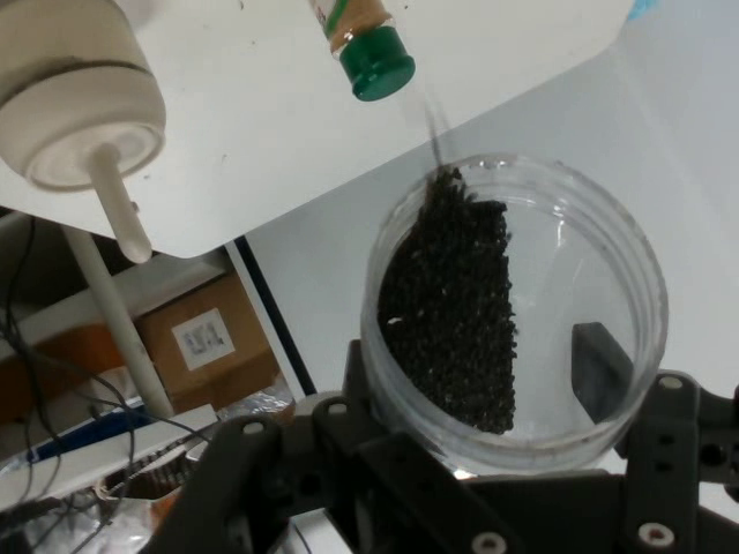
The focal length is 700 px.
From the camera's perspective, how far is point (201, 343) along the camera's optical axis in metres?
1.423

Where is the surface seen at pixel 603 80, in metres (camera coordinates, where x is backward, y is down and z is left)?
(-1.067, -0.299, -0.352)

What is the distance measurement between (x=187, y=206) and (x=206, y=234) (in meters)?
0.118

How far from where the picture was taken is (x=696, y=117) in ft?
3.373

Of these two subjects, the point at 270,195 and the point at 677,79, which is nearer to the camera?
the point at 270,195

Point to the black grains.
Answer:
(450,306)

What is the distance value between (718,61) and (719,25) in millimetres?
49

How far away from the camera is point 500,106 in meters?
1.107

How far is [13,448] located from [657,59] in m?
1.260

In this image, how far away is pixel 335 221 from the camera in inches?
45.24

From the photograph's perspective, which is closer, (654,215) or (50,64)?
(50,64)

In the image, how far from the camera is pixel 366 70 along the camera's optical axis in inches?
13.96

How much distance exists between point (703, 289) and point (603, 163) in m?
0.241

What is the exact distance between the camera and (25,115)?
1.018 feet

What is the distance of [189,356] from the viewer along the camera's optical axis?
4.674 feet

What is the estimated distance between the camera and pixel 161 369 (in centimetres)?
143.1

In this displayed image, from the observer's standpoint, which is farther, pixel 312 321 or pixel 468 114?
pixel 312 321

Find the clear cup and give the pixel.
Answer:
[519, 313]

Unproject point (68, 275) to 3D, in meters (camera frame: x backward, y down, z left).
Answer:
(-1.381, -0.003, 0.592)
